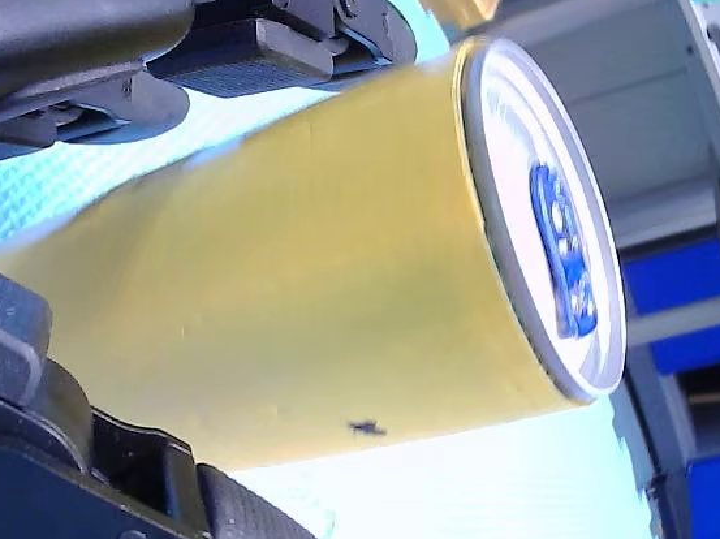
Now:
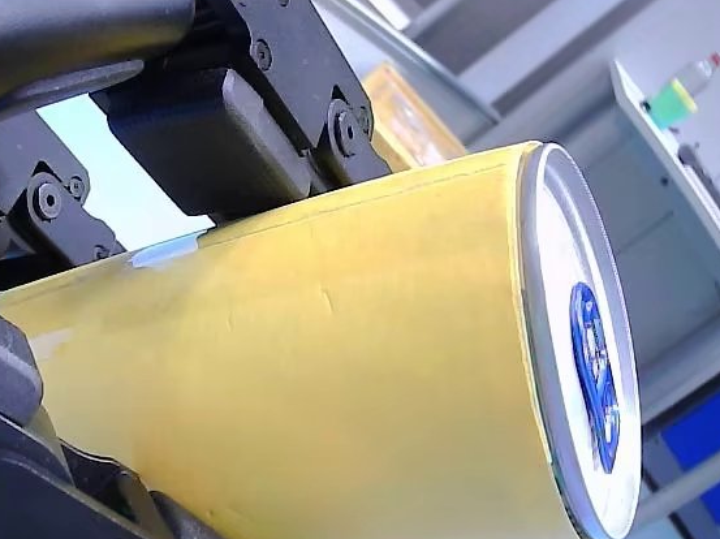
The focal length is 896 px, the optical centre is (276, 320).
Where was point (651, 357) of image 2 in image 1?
[631, 193]
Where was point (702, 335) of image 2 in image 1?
[685, 189]
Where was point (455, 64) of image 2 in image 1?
out of view
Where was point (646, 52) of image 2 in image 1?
out of view
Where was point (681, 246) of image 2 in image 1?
[684, 103]
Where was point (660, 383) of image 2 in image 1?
[635, 220]
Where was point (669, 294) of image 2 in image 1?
[662, 142]
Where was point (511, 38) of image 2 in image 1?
out of view
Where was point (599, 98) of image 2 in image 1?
out of view
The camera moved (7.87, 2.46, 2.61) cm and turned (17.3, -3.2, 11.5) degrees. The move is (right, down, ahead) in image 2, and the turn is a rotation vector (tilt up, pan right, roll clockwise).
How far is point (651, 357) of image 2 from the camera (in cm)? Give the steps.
In image 1: (631, 193)
Lens distortion: too large to triangulate
Estimated depth: about 234.6 cm
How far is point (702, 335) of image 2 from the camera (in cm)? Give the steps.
In image 1: (685, 189)
Lens distortion: too large to triangulate
Estimated depth: about 227.0 cm
